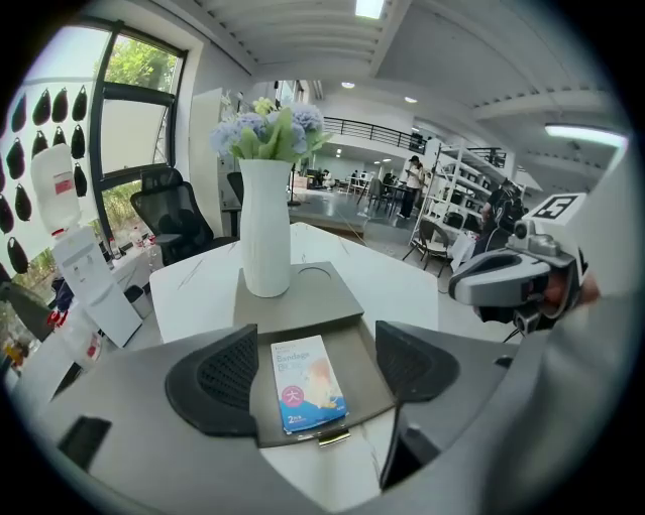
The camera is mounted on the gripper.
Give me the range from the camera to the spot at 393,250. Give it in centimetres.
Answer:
about 239.7 centimeters
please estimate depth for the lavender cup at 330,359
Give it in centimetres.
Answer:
I can't tell, because I don't see any lavender cup.
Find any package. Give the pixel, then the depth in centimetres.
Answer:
308,385, 18.2 centimeters
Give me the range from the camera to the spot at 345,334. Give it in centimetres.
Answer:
about 27.7 centimeters
